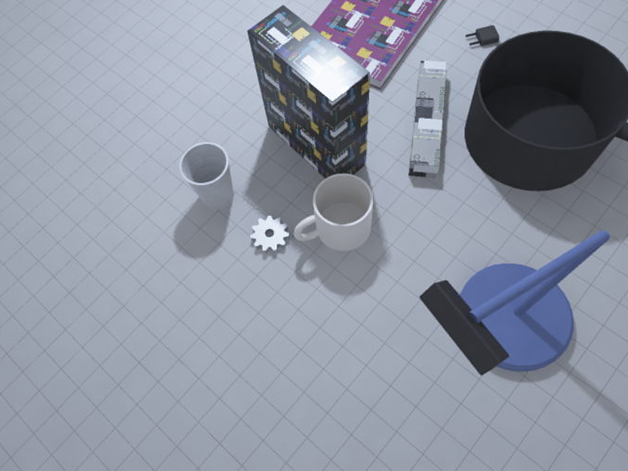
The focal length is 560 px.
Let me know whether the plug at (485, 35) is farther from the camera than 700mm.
yes
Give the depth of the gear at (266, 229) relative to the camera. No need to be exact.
about 827mm
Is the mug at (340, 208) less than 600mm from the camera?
no
